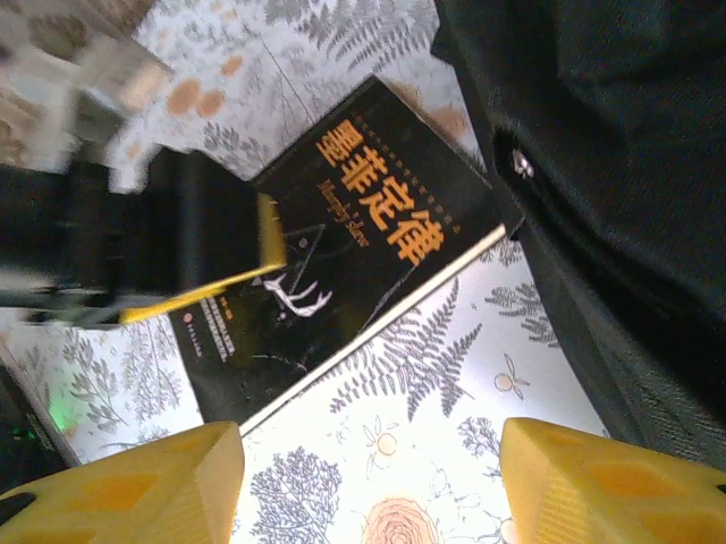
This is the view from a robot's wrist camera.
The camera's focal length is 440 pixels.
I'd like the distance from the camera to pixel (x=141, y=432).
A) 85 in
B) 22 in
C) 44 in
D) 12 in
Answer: D
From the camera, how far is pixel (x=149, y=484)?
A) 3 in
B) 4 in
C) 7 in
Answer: A
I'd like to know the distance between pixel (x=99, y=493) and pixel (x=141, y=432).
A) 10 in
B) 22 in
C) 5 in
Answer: A
